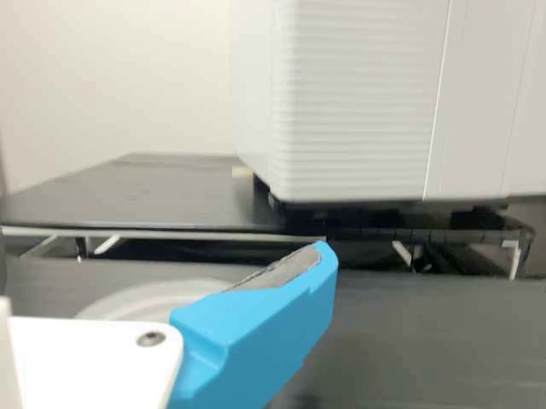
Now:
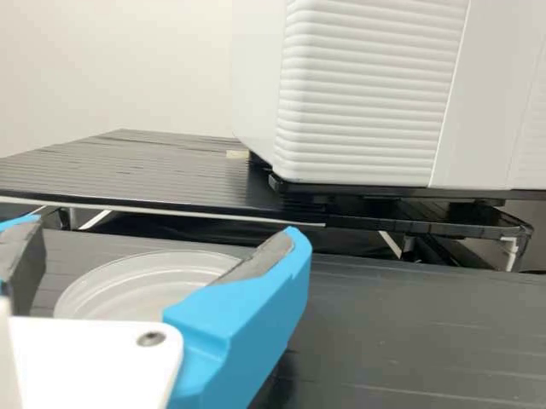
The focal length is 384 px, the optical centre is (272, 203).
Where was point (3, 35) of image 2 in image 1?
[16, 70]
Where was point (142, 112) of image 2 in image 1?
[151, 135]
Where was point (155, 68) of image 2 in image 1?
[162, 92]
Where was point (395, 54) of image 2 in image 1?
[378, 74]
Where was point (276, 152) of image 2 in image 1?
[272, 173]
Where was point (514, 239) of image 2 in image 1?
[515, 244]
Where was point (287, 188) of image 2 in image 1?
[284, 208]
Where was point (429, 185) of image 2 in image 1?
[423, 196]
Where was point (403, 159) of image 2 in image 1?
[396, 173]
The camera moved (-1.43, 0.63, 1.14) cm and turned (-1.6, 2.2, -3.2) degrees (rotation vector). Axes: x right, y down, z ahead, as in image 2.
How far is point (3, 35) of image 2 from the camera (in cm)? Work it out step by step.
Same point in image 1: (16, 70)
Lens distortion: small
Without the rotation = (16, 70) rotated by (1.6, -2.2, 3.2) degrees = (0, 39)
Shift in y = 39 - 35 = 4 px, too small to triangulate
Depth ≈ 92.0 cm
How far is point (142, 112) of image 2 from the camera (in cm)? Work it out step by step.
Same point in image 1: (151, 135)
Lens distortion: small
Without the rotation = (151, 135) rotated by (1.6, -2.2, 3.2) degrees = (138, 116)
Shift in x = 138 - 142 = -4 px, too small to triangulate
Depth ≈ 98.0 cm
